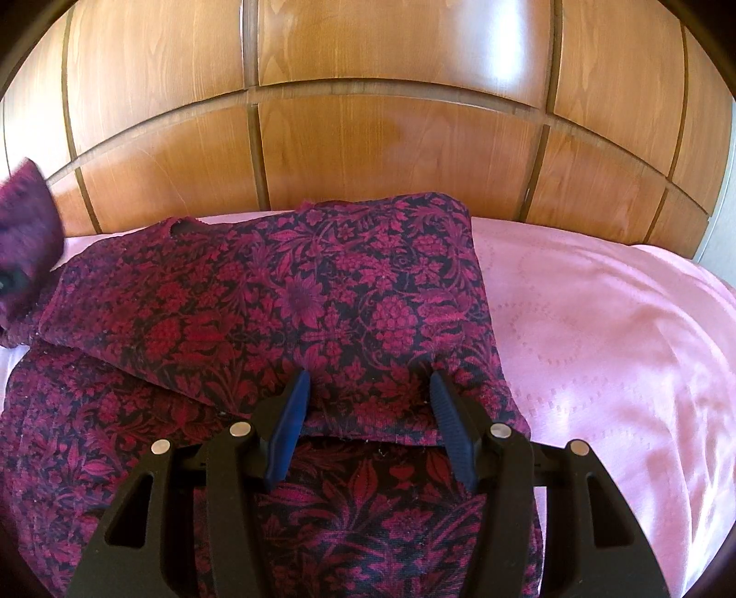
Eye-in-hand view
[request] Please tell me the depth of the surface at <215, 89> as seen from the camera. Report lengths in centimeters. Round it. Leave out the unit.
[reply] 24
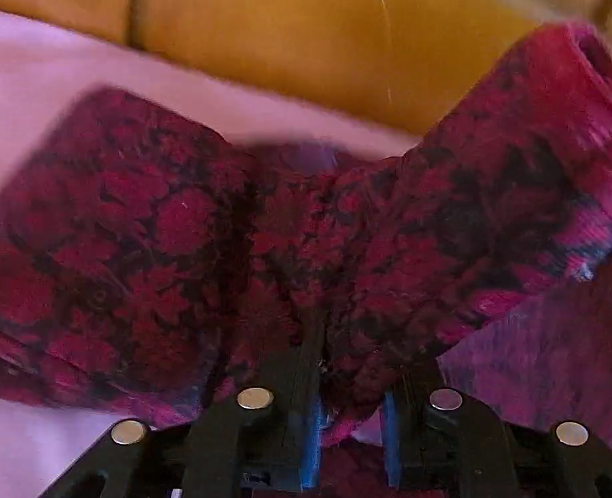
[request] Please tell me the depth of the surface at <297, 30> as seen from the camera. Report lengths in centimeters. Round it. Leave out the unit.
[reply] 33
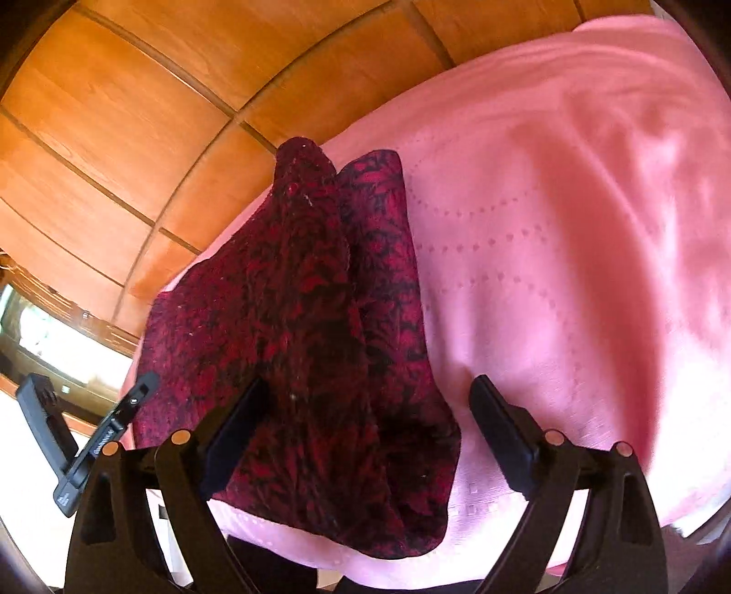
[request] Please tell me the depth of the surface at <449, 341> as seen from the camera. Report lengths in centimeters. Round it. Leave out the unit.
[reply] 13
